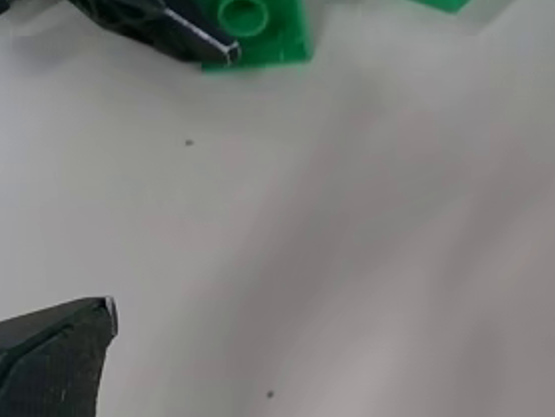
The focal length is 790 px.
How much distance separates the camera from the spot at (452, 166) in cm? Leave out the unit. 19.0
Not the pixel distance, the real one: how far is the spot at (212, 390) from the spot at (452, 166) in cm? Leave out the unit. 7.9
Which one is deeper in the image, the spot at (362, 50) or the spot at (348, 328)? spot at (362, 50)
Is the spot at (346, 336) nearer the camera than the spot at (84, 324), or is it the reverse? spot at (84, 324)
What's the depth to the spot at (246, 354) in cm? Leave out the unit. 16.3
dist the spot at (348, 328) to the spot at (346, 336) in cm? Leave out the unit. 0.2
Work out how far the spot at (212, 390) is from the camera's viewpoint. Report lengths in cm. Leave out the unit. 15.9
